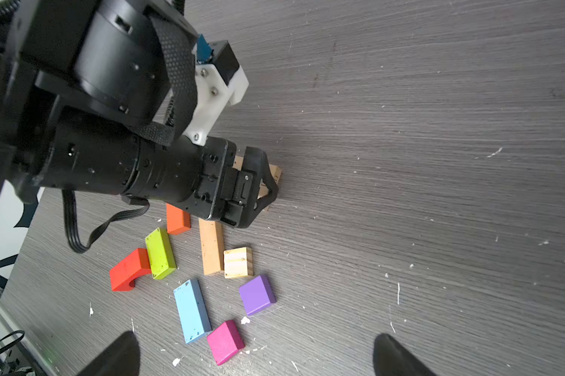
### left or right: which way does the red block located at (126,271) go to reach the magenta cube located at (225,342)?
Right.

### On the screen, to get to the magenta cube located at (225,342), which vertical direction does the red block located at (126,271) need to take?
Down.

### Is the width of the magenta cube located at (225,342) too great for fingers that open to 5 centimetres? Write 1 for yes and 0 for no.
0

